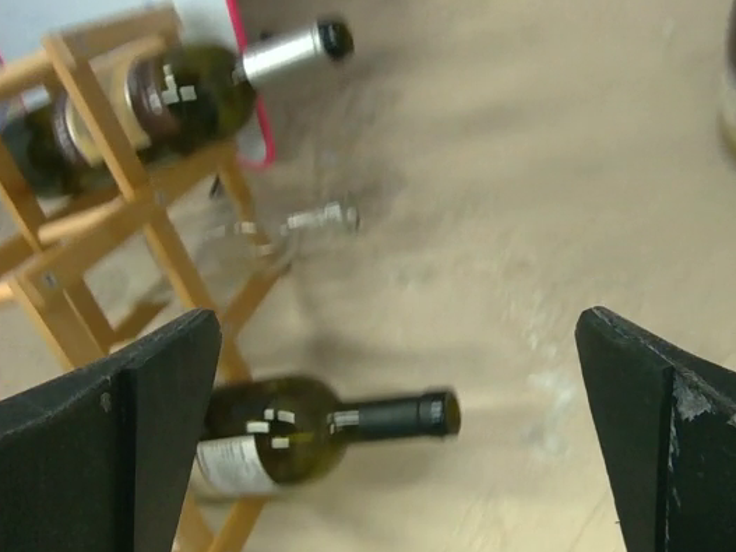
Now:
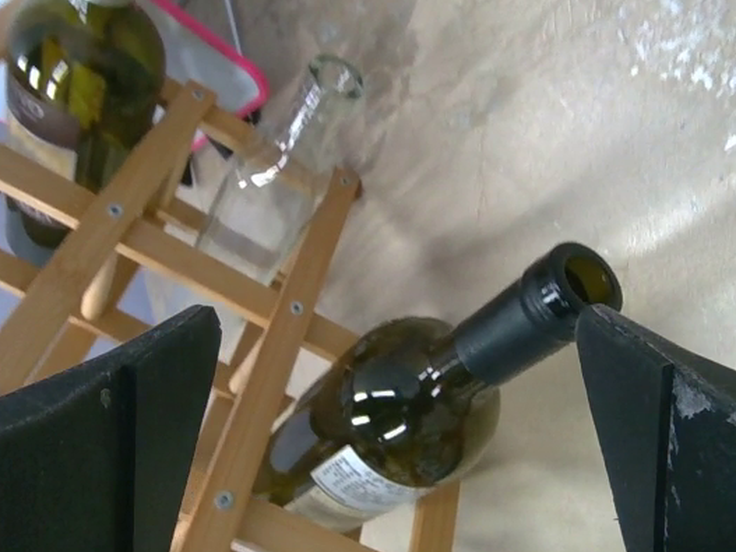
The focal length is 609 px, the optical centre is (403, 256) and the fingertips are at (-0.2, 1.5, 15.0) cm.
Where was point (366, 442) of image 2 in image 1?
[260, 443]
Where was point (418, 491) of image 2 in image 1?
[268, 487]
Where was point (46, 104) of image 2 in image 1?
[161, 103]
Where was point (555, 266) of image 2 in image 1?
[444, 395]
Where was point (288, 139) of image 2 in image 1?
[284, 223]
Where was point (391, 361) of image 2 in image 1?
[303, 401]
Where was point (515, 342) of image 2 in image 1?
[400, 427]
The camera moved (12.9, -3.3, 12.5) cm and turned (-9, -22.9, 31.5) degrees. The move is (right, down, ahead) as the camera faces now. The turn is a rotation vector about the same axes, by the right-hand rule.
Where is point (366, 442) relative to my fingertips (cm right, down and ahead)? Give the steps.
In image 1: (260, 443)
Lens distortion: small
Corrected for the turn = (260, 443) rotated by (9, 22.9, -31.5) degrees = (587, 328)
Disparity in x = 587 - 366 = 221 px
Pixels from centre = 587 - 403 = 184 px
Depth = (focal length * move right - pixels from centre * move ahead) / disparity = (609 * 12.9 - 184 * 12.5) / 221 = (7856.1 - 2300) / 221 = 5556.1 / 221 = 25.1 cm
Right of the camera = (x - centre x) * depth / focal length = (366 - 403) * 25.1 / 609 = -1.5 cm
Down from the camera = (y - centre y) * depth / focal length = (442 - 256) * 25.1 / 609 = 7.7 cm
From the fingertips = (right, down, depth) - fingertips = (-1.5, 7.7, 25.1) - (-0.2, 1.5, 15.0) = (-1.3, 6.2, 10.1) cm
Would closing now pinch that exact spot? no
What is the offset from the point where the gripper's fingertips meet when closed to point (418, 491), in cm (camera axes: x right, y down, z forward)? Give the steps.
In image 1: (268, 487)
Lens distortion: small
Corrected for the turn = (268, 487) rotated by (9, 22.9, -31.5) degrees = (617, 361)
Disparity in x = 617 - 418 = 199 px
Pixels from centre = 617 - 403 = 214 px
Depth = (focal length * move right - pixels from centre * move ahead) / disparity = (609 * 12.9 - 214 * 12.5) / 199 = (7856.1 - 2675) / 199 = 5181.1 / 199 = 26.0 cm
Right of the camera = (x - centre x) * depth / focal length = (418 - 403) * 26.0 / 609 = 0.6 cm
Down from the camera = (y - centre y) * depth / focal length = (491 - 256) * 26.0 / 609 = 10.0 cm
From the fingertips = (right, down, depth) - fingertips = (0.6, 10.0, 26.0) - (-0.2, 1.5, 15.0) = (0.8, 8.5, 11.0) cm
Would closing now pinch that exact spot? no
